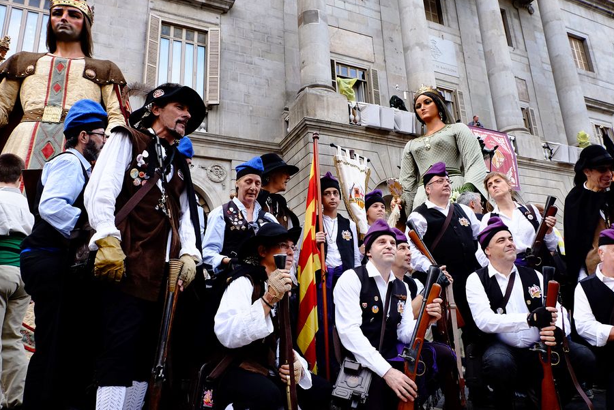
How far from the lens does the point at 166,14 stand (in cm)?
1287

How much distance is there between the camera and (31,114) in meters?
4.57

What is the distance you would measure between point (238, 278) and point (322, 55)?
34.9 feet

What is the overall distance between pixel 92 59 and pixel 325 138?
730 cm

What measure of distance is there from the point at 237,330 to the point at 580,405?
3.22 metres

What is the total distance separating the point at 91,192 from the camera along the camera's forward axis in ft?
8.73

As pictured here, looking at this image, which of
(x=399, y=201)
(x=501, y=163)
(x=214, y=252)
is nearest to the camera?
(x=214, y=252)

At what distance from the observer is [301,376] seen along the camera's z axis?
10.7 ft

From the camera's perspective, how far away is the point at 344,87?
44.7ft

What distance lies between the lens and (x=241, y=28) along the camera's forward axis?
13703 mm

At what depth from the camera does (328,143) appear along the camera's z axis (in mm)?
11702

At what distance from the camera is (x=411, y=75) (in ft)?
47.8

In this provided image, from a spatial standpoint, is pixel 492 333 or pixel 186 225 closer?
pixel 186 225

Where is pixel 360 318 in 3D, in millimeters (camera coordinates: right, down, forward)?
(395, 832, 3490)

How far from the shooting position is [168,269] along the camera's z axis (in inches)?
112

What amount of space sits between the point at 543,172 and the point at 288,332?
48.6 ft

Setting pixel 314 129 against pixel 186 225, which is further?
pixel 314 129

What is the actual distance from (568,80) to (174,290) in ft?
64.5

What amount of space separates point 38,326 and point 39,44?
10954mm

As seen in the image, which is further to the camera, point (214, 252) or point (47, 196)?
point (214, 252)

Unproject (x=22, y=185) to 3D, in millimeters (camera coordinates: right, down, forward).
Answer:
(-2646, -185, 4439)

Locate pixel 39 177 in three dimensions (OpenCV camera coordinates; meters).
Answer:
(-2.00, -0.21, 3.57)

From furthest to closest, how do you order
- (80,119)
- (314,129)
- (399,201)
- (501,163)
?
(501,163) > (314,129) > (399,201) > (80,119)
